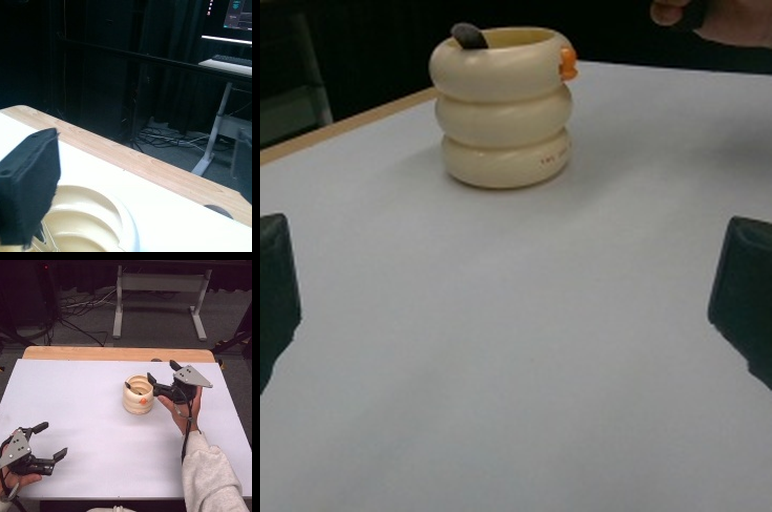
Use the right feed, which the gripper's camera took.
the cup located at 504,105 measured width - 9.7 cm
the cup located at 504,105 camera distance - 31.4 cm
